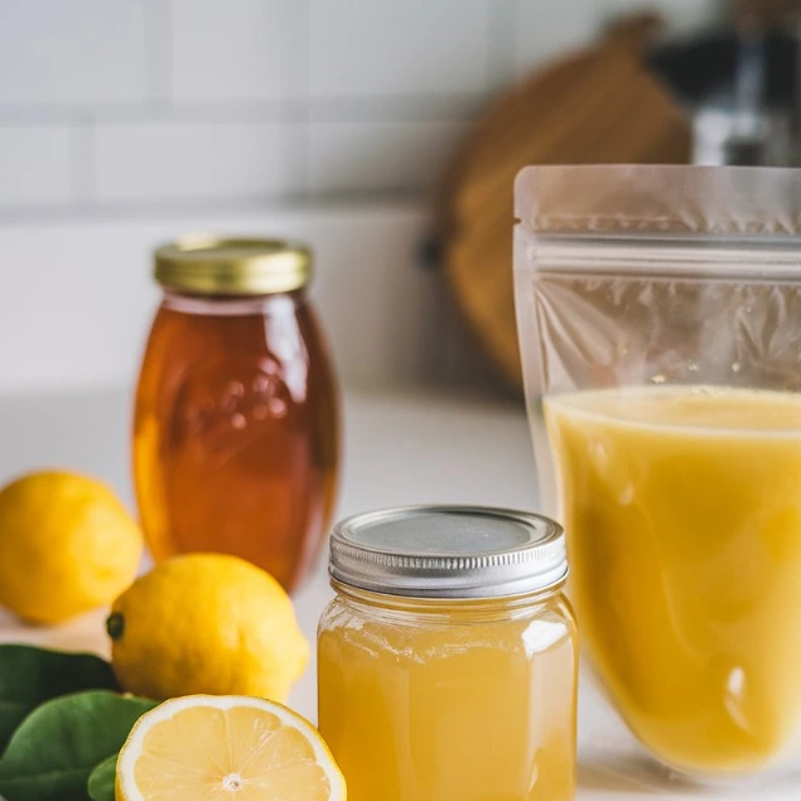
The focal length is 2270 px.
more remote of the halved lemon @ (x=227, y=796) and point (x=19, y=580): point (x=19, y=580)
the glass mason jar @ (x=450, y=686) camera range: 65.5 cm
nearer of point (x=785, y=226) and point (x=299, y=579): point (x=785, y=226)
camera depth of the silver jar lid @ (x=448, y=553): 65.8 cm
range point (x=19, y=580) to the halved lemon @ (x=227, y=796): 25.6 cm
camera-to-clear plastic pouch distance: 69.2 cm
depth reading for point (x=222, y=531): 90.7 cm
